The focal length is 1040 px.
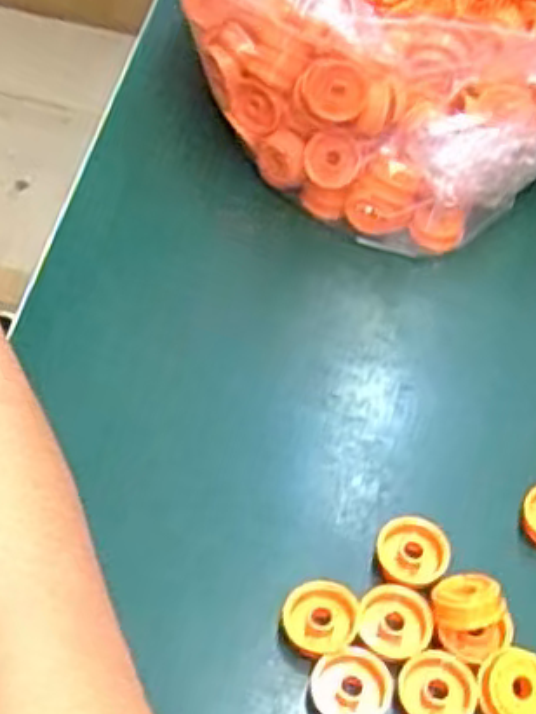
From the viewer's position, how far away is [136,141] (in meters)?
0.51

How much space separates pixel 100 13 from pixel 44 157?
0.32m

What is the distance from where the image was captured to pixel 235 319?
45.3 centimetres

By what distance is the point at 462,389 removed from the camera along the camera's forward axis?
0.43 metres

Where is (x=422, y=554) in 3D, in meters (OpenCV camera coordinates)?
(0.056, 0.071, 0.374)

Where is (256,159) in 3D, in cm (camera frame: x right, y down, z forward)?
(-0.5, -9.2, 48.6)

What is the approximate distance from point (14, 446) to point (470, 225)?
248 mm

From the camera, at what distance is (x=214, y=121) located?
502 mm

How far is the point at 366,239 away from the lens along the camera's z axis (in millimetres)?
478

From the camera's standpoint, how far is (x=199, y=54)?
49.3cm

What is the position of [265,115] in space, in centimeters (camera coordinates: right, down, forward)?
(-0.1, -10.9, 47.1)

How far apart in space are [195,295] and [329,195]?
2.96 inches

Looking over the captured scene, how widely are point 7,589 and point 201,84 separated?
293 millimetres

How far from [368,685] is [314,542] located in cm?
5.7

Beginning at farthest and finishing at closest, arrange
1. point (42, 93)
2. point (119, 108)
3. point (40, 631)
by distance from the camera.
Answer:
1. point (42, 93)
2. point (119, 108)
3. point (40, 631)

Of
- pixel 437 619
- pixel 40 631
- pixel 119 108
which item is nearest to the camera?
pixel 40 631

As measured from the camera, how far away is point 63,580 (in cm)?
29.6

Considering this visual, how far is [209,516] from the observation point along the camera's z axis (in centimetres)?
38.5

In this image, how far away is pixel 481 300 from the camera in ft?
1.51

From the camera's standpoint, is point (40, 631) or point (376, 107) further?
point (376, 107)

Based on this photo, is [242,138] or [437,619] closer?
[437,619]

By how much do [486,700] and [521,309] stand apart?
0.602 ft

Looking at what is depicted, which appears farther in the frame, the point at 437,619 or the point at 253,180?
the point at 253,180
